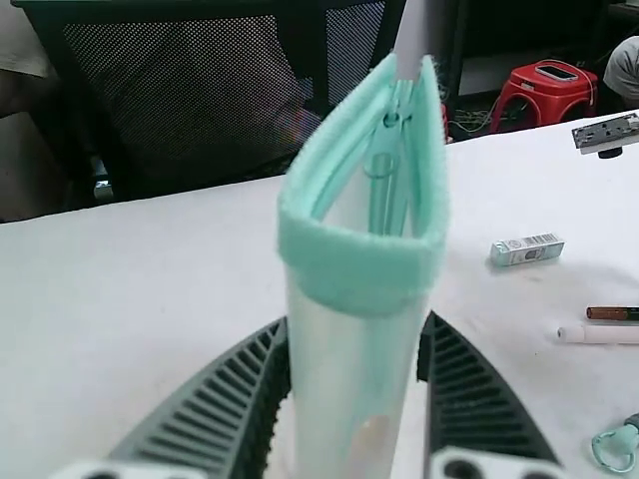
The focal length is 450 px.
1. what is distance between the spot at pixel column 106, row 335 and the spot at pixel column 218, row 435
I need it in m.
Around 0.289 m.
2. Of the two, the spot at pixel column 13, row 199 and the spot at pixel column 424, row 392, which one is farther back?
The spot at pixel column 13, row 199.
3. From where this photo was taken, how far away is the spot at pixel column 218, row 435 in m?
Around 0.086 m.
